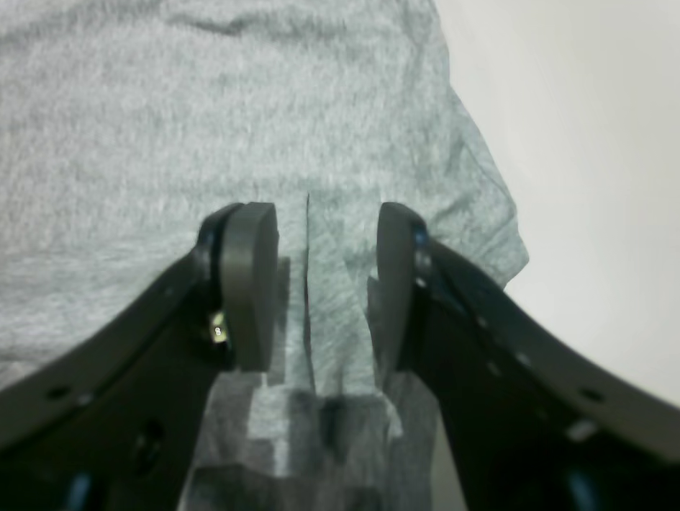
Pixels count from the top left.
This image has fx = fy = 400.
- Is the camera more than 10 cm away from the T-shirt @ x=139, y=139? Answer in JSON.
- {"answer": true}
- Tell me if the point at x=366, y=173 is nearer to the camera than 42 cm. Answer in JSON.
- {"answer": true}
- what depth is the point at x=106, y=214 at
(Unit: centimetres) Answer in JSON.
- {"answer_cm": 19.6}
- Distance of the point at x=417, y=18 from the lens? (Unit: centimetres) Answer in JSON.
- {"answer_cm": 21.1}
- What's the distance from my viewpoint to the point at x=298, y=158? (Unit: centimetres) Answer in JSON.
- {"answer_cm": 19.6}
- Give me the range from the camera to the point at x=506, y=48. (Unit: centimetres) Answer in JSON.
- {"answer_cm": 21.2}
